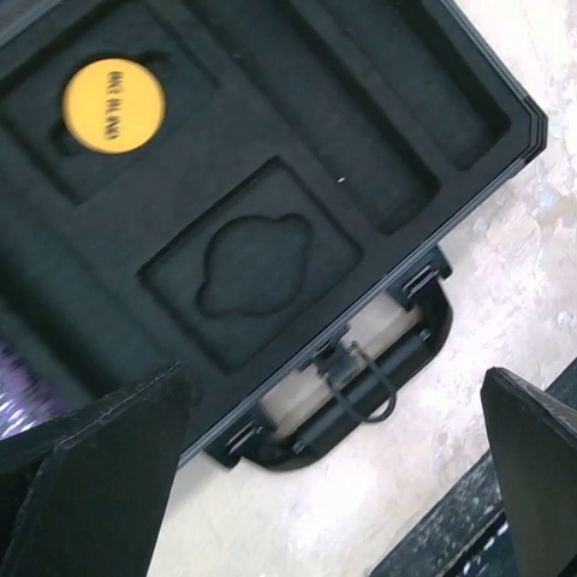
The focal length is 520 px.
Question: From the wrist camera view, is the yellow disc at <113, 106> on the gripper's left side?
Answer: Yep.

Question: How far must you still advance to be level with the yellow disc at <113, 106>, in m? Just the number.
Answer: 0.17

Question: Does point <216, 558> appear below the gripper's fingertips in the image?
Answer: Yep.

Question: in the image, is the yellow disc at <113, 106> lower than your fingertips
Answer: Nope.

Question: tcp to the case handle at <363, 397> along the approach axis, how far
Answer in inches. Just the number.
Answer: 3

